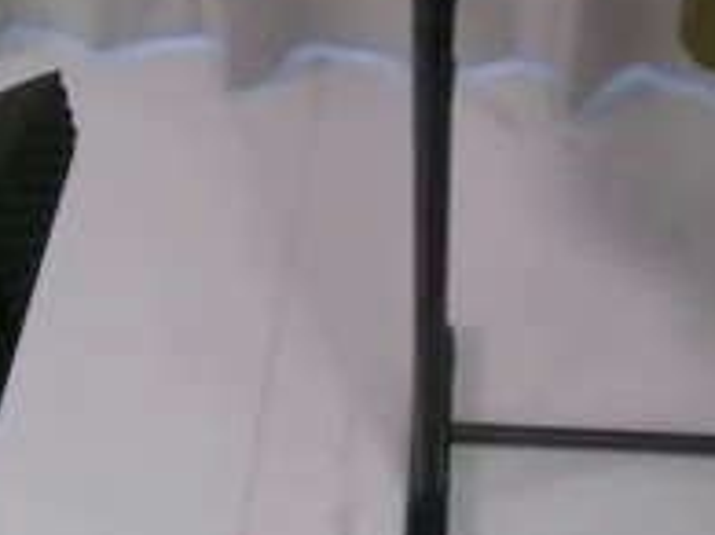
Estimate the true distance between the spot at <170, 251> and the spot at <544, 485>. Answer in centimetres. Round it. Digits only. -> 49
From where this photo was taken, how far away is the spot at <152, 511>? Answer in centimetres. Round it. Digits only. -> 114
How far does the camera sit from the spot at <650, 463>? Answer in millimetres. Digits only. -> 1147
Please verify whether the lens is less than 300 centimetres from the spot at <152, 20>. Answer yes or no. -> Yes.
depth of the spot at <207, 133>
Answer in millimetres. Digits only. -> 1469
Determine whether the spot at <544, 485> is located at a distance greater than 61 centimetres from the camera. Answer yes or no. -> Yes.
